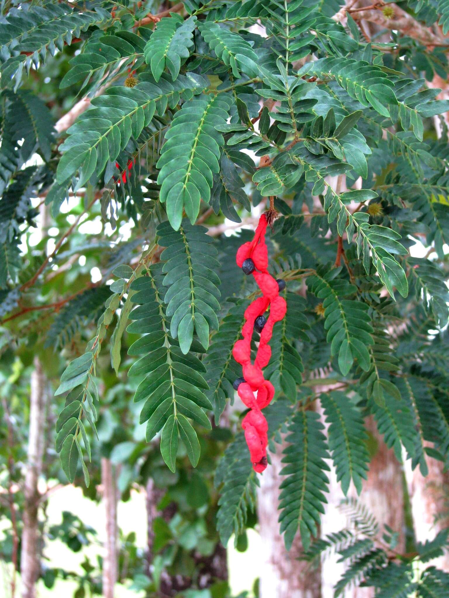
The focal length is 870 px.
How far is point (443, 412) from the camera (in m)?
0.667
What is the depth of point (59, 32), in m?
0.526
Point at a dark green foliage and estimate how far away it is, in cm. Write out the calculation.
Position in the image: (166, 373)
Endpoints: (144, 274), (193, 464)
Size in the image = sqrt((193 - 144)**2 + (464 - 274)**2) = 196 px
Physical size ~ 10.5 cm
Depth = focal length * physical size / size in the image = 870 * 10.5 / 196 = 46.6 cm
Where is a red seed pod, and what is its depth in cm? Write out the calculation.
Position in the image: (264, 350)
Endpoints: (255, 470), (263, 214)
Size in the image = sqrt((263 - 255)**2 + (470 - 214)**2) = 256 px
Physical size ~ 13.8 cm
Depth = focal length * physical size / size in the image = 870 * 13.8 / 256 = 46.9 cm
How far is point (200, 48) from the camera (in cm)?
51.2
